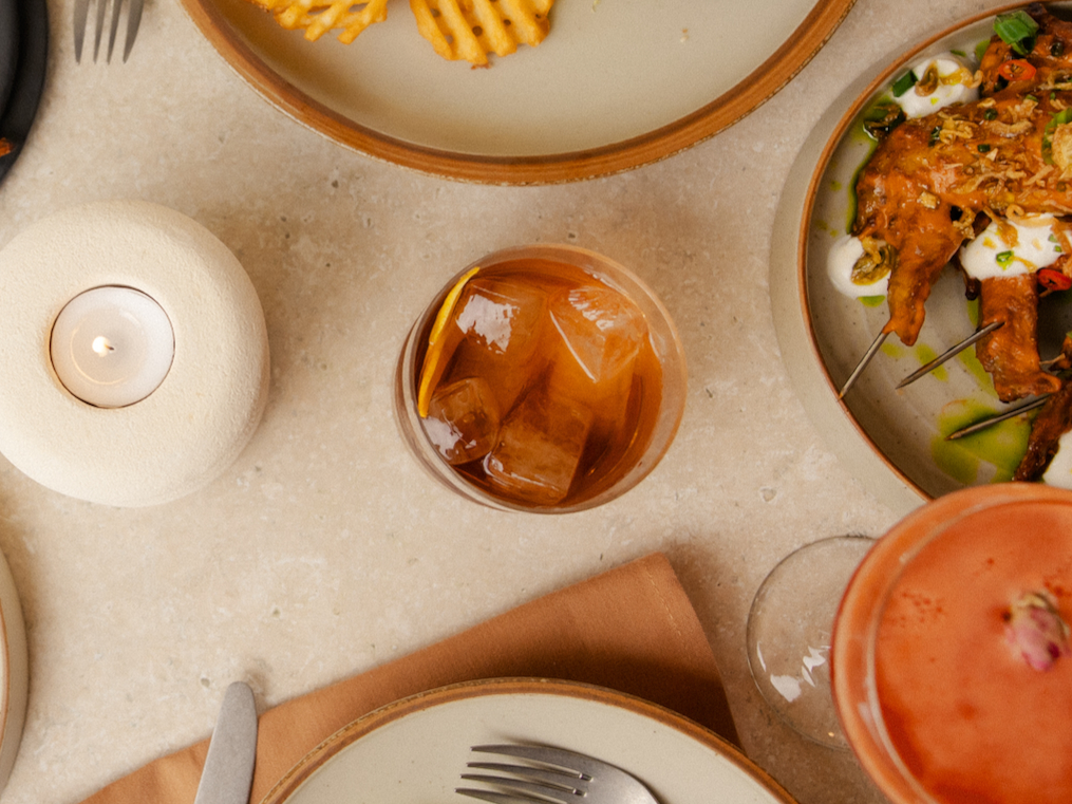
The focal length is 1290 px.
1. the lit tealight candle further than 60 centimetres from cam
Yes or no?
no
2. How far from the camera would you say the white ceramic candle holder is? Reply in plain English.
In this image, the depth of the white ceramic candle holder is roughly 36.4 centimetres.
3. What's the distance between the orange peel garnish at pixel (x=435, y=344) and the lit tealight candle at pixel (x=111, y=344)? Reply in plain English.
The vector from the orange peel garnish at pixel (x=435, y=344) to the lit tealight candle at pixel (x=111, y=344) has a length of 9.3 centimetres.
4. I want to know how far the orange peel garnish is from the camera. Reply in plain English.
Judging by eye, the orange peel garnish is 38.5 centimetres from the camera.
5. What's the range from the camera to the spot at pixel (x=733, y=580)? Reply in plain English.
The photo places the spot at pixel (x=733, y=580) at a depth of 43.5 centimetres.
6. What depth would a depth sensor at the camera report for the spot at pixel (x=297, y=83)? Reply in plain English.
The estimated depth of the spot at pixel (x=297, y=83) from the camera is 40.5 centimetres.
